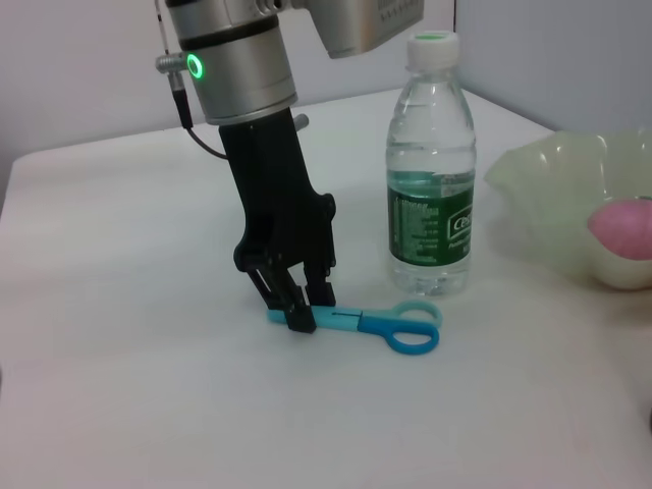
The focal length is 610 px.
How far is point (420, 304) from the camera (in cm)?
44.0
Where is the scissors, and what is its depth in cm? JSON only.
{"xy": [382, 326], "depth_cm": 41.8}
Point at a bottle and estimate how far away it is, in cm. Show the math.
Location: (430, 173)
Endpoints: (430, 32), (430, 294)
Size in the image = 294 - 32 = 262 px
Real size ≈ 18.0 cm
Distance = focal length · real size / size in the image = 610 · 18.0 / 262 = 41.9 cm
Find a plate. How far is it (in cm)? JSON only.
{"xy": [571, 195], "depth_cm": 54.4}
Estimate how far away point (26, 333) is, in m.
0.444
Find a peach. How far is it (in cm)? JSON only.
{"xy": [623, 227], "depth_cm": 41.5}
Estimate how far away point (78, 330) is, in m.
0.443
